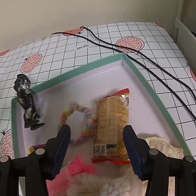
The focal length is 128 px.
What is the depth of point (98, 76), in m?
0.233
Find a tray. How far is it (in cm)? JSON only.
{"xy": [136, 72], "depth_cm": 19.8}
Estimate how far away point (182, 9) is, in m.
0.277
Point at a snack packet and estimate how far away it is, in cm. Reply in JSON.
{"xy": [111, 122], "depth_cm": 15.5}
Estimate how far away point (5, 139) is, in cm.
19.6
